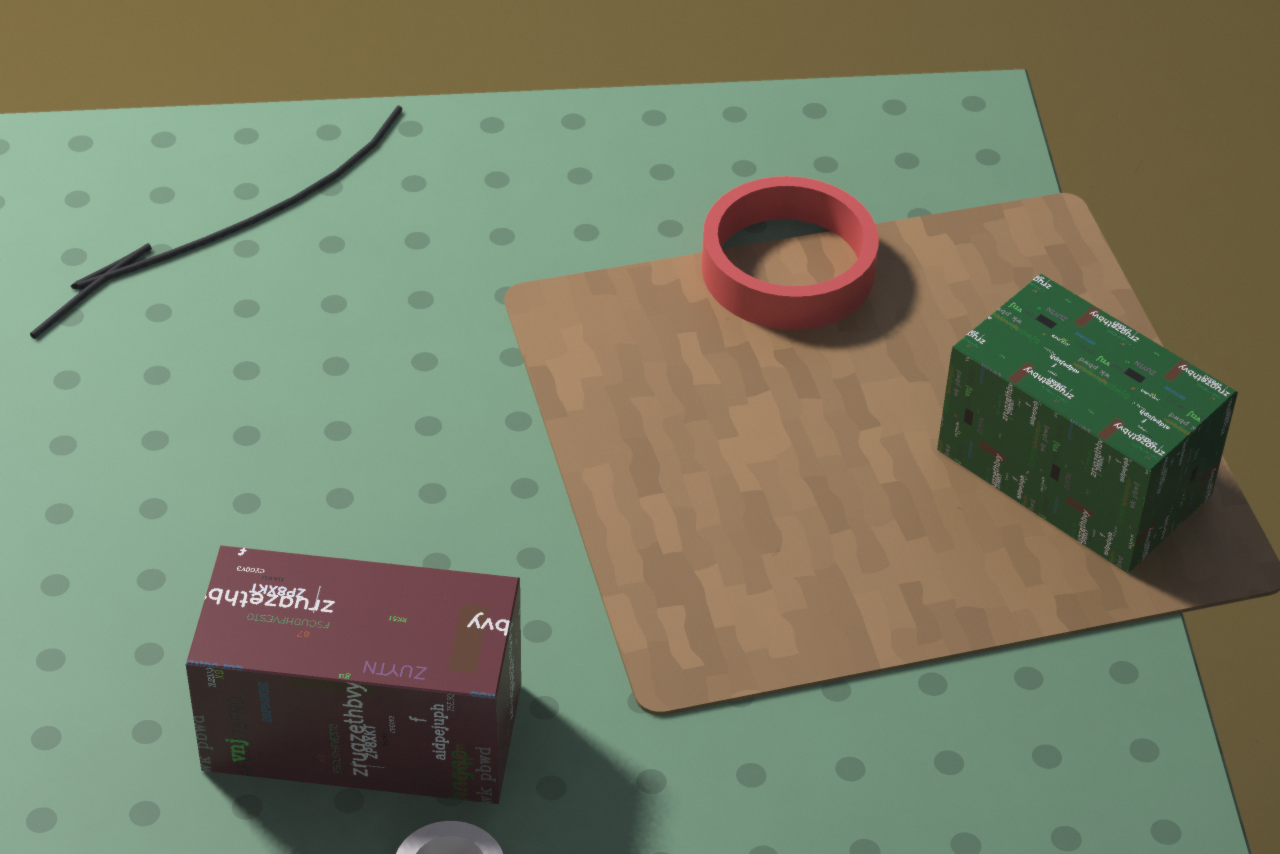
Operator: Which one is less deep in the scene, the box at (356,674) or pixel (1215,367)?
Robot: box at (356,674)
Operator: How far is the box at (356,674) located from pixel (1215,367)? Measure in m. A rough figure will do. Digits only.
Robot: 1.4
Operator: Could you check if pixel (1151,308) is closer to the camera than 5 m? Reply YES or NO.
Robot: YES.
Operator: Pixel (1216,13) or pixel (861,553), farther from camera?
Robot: pixel (1216,13)
